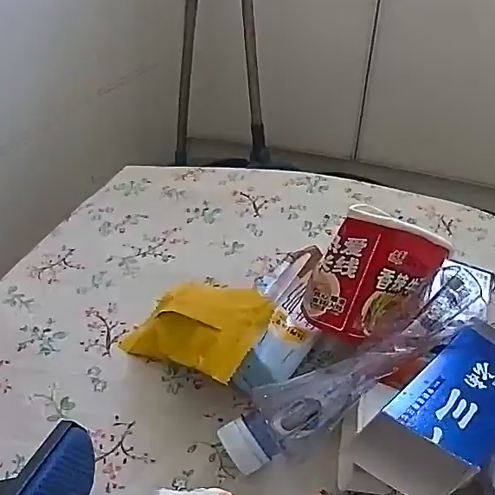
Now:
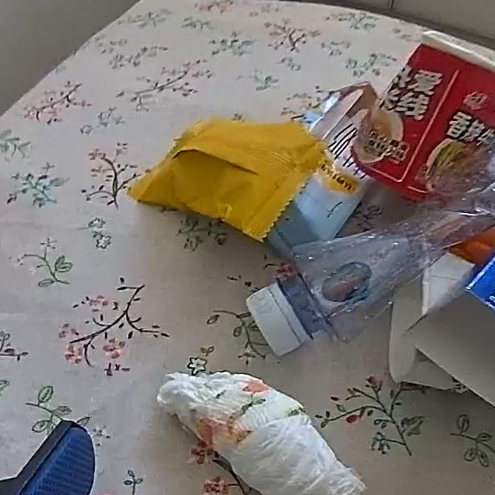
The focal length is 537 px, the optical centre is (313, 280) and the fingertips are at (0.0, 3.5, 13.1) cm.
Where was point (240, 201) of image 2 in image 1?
[209, 352]
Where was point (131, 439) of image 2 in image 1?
out of view
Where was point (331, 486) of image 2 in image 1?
out of view
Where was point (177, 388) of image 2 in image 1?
out of view
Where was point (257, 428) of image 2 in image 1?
out of view
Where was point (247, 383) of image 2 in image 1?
[218, 494]
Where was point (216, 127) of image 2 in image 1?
[189, 292]
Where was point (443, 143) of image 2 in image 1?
[374, 295]
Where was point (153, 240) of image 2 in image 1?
[141, 385]
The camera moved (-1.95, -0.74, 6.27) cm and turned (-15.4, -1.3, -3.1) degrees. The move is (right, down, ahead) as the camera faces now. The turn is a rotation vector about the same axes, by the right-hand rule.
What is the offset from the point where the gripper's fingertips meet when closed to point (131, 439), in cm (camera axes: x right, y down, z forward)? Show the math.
In image 1: out of view, so can't triangulate
Estimated depth ~ 22.0 cm
Right of the camera ~ -8.1 cm
Down from the camera ~ 7.0 cm
From the fingertips = (right, down, depth) - fingertips = (-8.1, 7.0, 22.0) - (0.0, 3.5, 13.1) = (-8.1, 3.5, 8.9) cm
Between the fingers? no
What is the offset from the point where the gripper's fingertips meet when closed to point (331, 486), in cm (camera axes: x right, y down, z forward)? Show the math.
In image 1: out of view, so can't triangulate
Estimated depth ~ 20.0 cm
Right of the camera ~ 0.7 cm
Down from the camera ~ 8.1 cm
From the fingertips = (right, down, depth) - fingertips = (0.7, 8.1, 20.0) - (0.0, 3.5, 13.1) = (0.7, 4.6, 6.9) cm
Between the fingers? no
